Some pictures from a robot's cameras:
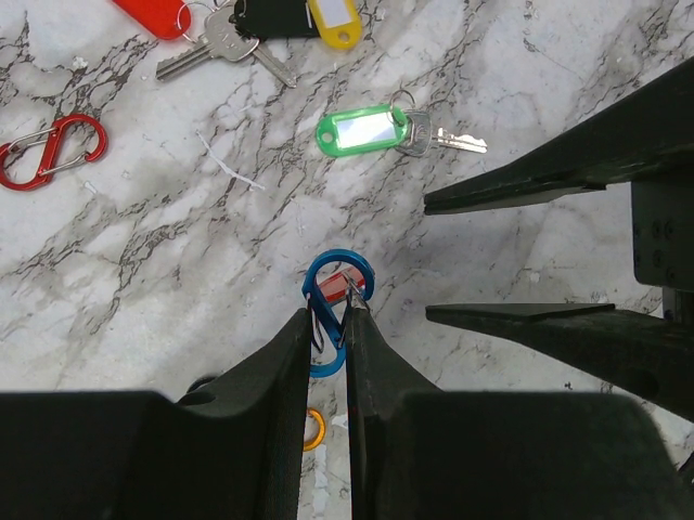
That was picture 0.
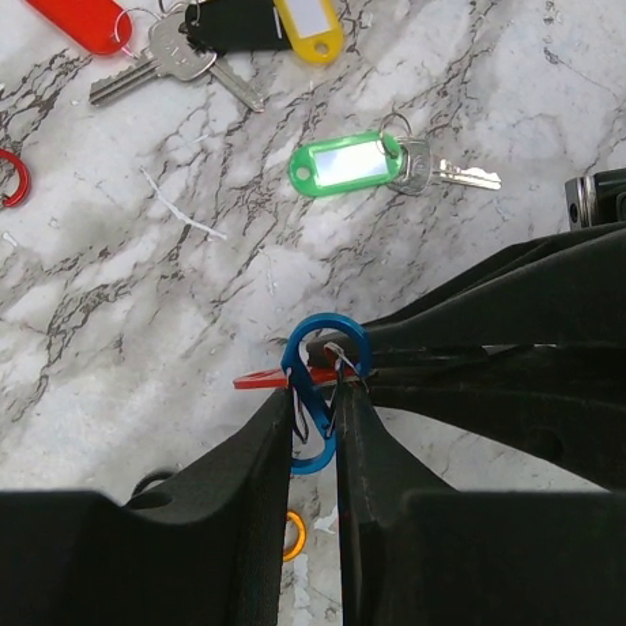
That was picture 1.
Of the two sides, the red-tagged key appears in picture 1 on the left.
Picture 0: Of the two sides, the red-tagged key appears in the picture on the left.
